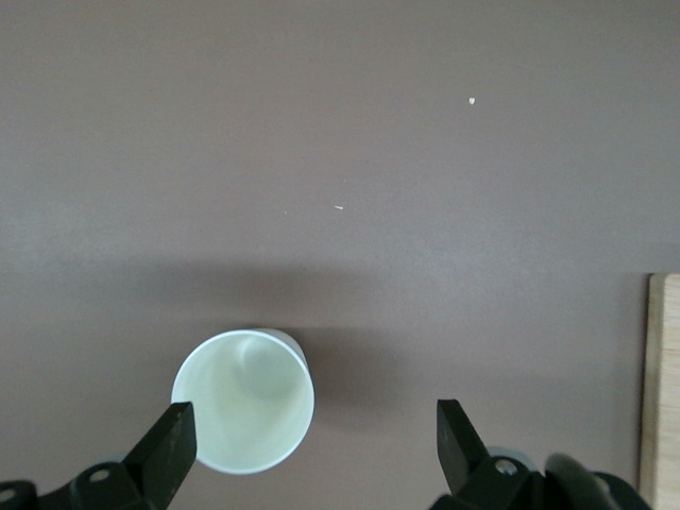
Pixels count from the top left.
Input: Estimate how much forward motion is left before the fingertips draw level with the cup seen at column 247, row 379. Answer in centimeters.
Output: 13.0 cm forward.
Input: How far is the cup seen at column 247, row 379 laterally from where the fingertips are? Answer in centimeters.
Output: Roughly 5.7 cm left.
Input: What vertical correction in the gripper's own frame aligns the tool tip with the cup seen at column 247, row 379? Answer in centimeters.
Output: You'd move 4.5 cm down.
